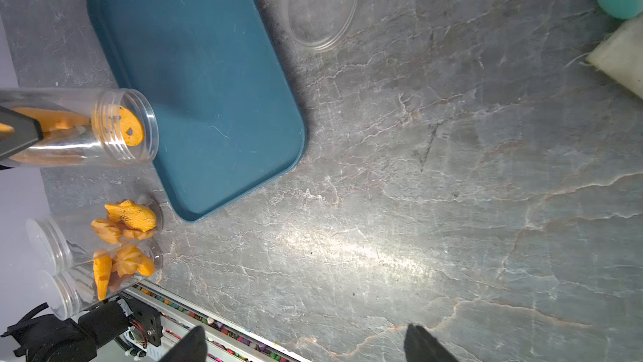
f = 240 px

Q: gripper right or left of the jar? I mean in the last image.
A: right
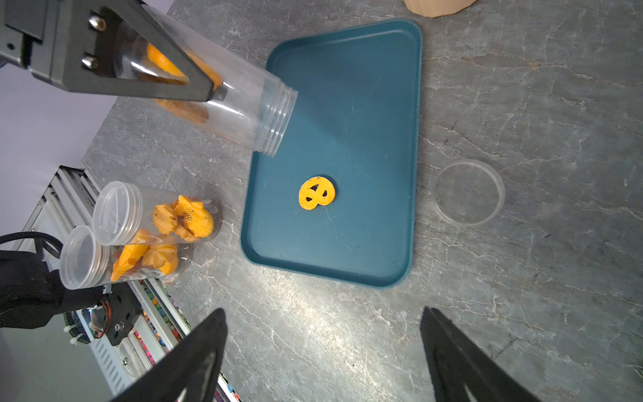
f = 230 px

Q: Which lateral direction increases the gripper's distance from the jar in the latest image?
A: right
